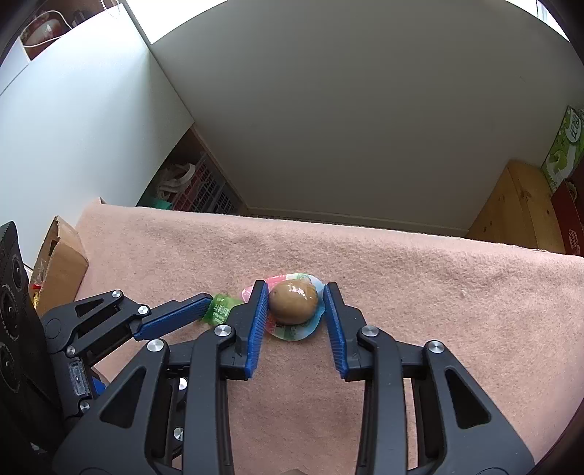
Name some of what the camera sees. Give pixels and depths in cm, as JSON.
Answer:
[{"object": "brown packaged egg", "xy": [293, 303], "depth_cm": 11.3}]

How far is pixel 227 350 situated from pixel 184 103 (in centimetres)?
68.4

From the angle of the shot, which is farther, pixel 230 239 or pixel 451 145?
pixel 451 145

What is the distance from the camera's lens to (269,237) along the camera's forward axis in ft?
0.50

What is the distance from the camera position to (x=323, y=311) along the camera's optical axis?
0.12 m

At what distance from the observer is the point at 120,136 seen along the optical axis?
1.275 feet

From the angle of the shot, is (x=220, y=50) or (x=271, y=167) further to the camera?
(x=271, y=167)

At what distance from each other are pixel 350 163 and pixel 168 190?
1.922 feet

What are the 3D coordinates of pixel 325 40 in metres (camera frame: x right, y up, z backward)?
(0.060, 0.367, -0.313)

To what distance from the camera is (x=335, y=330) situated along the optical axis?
8.6 cm

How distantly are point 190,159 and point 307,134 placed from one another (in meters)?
0.43

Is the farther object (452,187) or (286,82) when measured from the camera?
(452,187)

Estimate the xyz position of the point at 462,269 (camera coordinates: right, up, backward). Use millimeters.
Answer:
(101, -23, -106)

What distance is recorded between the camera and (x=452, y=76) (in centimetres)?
28.4

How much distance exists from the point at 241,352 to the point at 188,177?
0.70 meters

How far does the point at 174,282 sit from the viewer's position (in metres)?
0.16

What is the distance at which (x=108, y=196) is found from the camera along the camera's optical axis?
39.0cm

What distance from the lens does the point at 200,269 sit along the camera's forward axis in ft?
0.51
